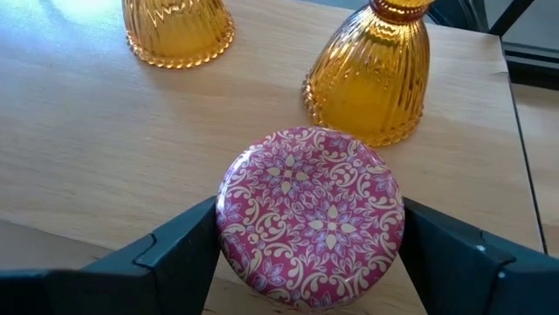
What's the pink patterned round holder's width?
0.06 m
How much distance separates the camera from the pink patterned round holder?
0.09 m
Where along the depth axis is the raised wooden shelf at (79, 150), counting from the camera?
0.14 m
